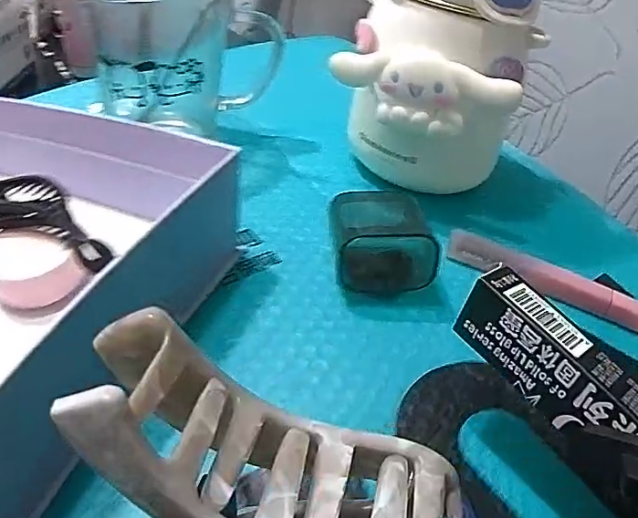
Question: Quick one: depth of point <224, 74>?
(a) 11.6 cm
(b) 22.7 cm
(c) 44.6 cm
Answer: c

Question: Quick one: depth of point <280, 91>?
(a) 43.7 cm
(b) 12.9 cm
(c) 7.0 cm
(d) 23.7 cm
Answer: a

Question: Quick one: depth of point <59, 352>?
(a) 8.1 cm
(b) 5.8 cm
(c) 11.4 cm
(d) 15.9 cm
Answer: d

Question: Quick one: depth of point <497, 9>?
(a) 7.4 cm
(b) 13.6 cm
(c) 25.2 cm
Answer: c

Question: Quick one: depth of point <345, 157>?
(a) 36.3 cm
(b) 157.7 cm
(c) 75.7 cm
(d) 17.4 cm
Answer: a

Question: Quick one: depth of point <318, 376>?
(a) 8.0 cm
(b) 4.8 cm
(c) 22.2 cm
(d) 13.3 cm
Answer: c

